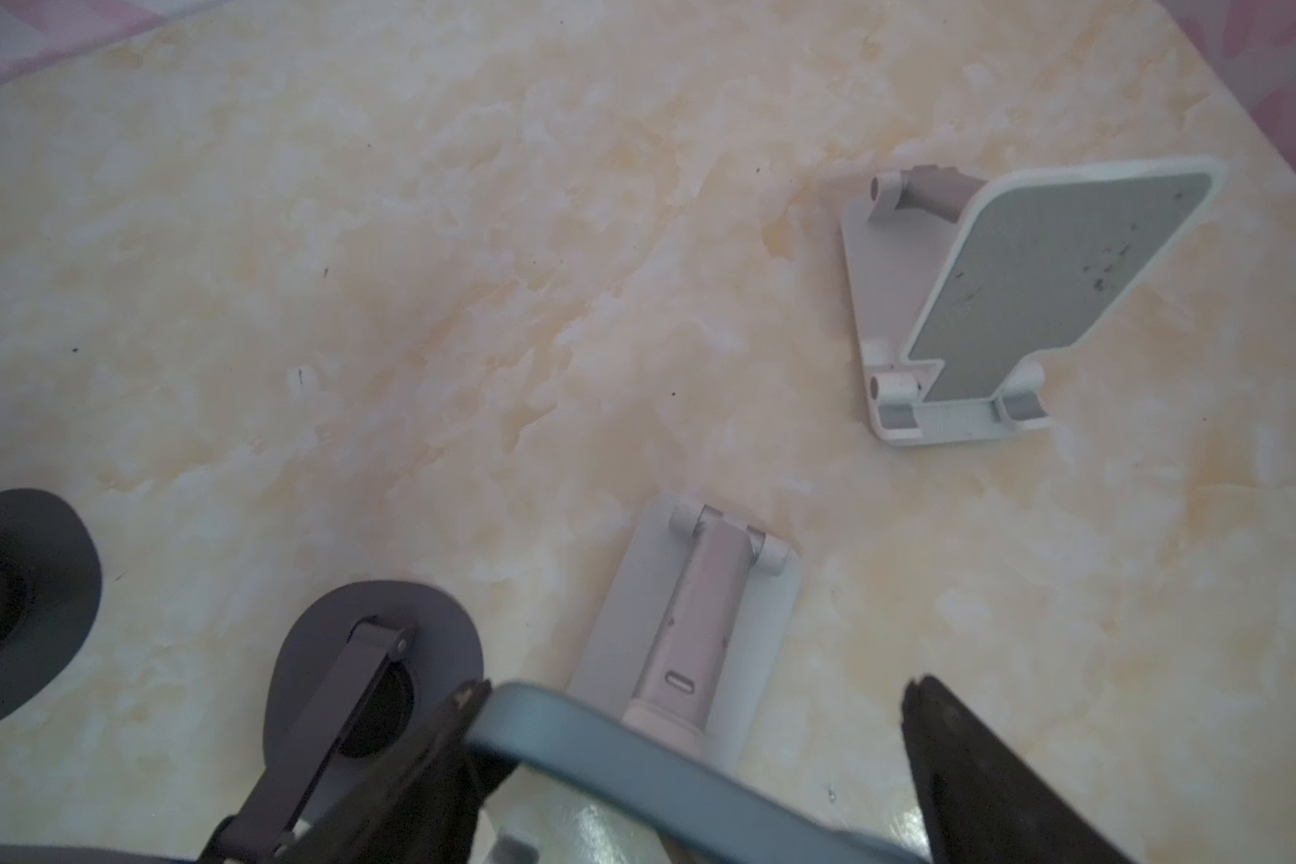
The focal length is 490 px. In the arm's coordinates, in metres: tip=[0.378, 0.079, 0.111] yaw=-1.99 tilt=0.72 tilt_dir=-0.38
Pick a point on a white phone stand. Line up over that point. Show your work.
White phone stand: pixel (697, 595)
Where the gripper would land: (697, 664)
Error right in the image ≈ 0.000 m
Error up in the image ≈ 0.017 m
Image right, in the arm's axes = (cos(yaw), sin(yaw)) = (cos(-1.99), sin(-1.99)) = (-0.407, -0.913)
Image up, in the arm's axes = (-sin(yaw), cos(yaw)) = (0.913, -0.407)
Move = error right × image right + error up × image up = 0.000 × (-0.407, -0.913) + 0.017 × (0.913, -0.407) = (0.016, -0.007) m
Goal = tip + move = (0.378, 0.079) + (0.016, -0.007) = (0.394, 0.072) m
Distance to move = √(0.016² + (-0.007)²) = 0.017 m
Lined up before the move (within 0.02 m)? 0.017 < 0.02, so yes
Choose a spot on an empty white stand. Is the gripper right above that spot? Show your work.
Empty white stand: pixel (1046, 284)
Where the gripper would land: (697, 664)
Error right in the image ≈ 0.106 m
Error up in the image ≈ 0.101 m
Image right, in the arm's axes = (cos(yaw), sin(yaw)) = (cos(-1.99), sin(-1.99)) = (-0.407, -0.913)
Image up, in the arm's axes = (-sin(yaw), cos(yaw)) = (0.913, -0.407)
Move = error right × image right + error up × image up = 0.106 × (-0.407, -0.913) + 0.101 × (0.913, -0.407) = (0.049, -0.138) m
Goal = tip + move = (0.378, 0.079) + (0.049, -0.138) = (0.427, -0.059) m
Distance to move = √(0.049² + (-0.138)²) = 0.146 m
Lined up (within 0.02 m)? 0.146 ≥ 0.02, so no
